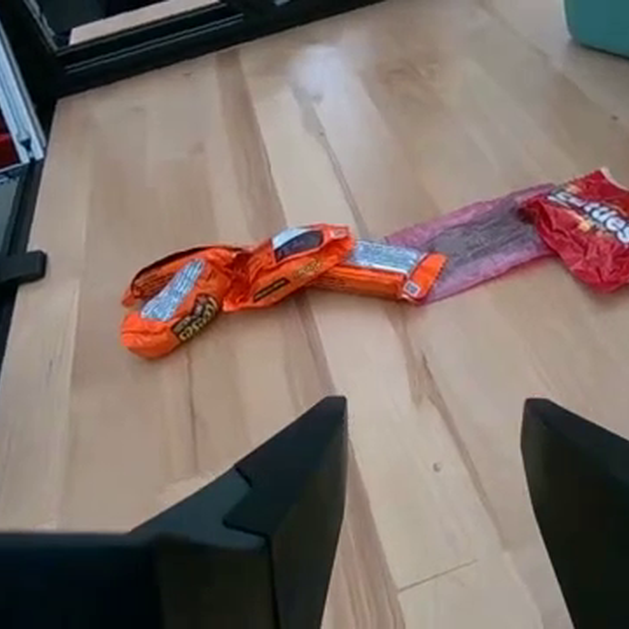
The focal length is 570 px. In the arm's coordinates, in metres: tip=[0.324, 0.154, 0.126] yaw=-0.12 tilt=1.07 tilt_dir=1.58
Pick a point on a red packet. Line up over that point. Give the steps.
Red packet: pixel (607, 222)
Where the gripper would land: (498, 597)
Offset right in the image ~ 0.082 m
Offset up in the image ~ 0.181 m
Image right, in the arm's axes = (cos(yaw), sin(yaw)) = (cos(-0.12), sin(-0.12)) = (0.993, -0.120)
Image up, in the arm's axes = (-sin(yaw), cos(yaw)) = (0.120, 0.993)
Move = offset right * image right + offset up * image up = 0.082 * (0.993, -0.120) + 0.181 * (0.120, 0.993) = (0.103, 0.170) m
Target = tip + move = (0.324, 0.154) + (0.103, 0.170) = (0.427, 0.324) m
Length of the move = sqrt(0.103**2 + 0.170**2) = 0.199 m
Lined up to begin with (within 0.02 m)? 0.199 >= 0.02, so no
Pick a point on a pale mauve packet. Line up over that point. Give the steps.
Pale mauve packet: pixel (465, 245)
Where the gripper would land: (498, 597)
Offset right in the image ~ 0.006 m, ignoring height (the point only appears left of the landing spot because of the viewpoint)
Offset up in the image ~ 0.187 m
Image right, in the arm's axes = (cos(yaw), sin(yaw)) = (cos(-0.12), sin(-0.12)) = (0.993, -0.120)
Image up, in the arm's axes = (-sin(yaw), cos(yaw)) = (0.120, 0.993)
Move = offset right * image right + offset up * image up = 0.006 * (0.993, -0.120) + 0.187 * (0.120, 0.993) = (0.028, 0.185) m
Target = tip + move = (0.324, 0.154) + (0.028, 0.185) = (0.352, 0.339) m
Length of the move = sqrt(0.028**2 + 0.185**2) = 0.187 m
Lined up to begin with (within 0.02 m)? 0.187 >= 0.02, so no
